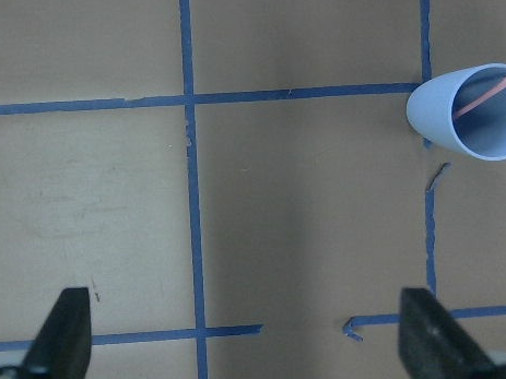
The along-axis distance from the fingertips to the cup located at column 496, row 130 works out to 0.297 meters.
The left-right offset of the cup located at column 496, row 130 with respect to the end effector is 0.249 meters to the right.
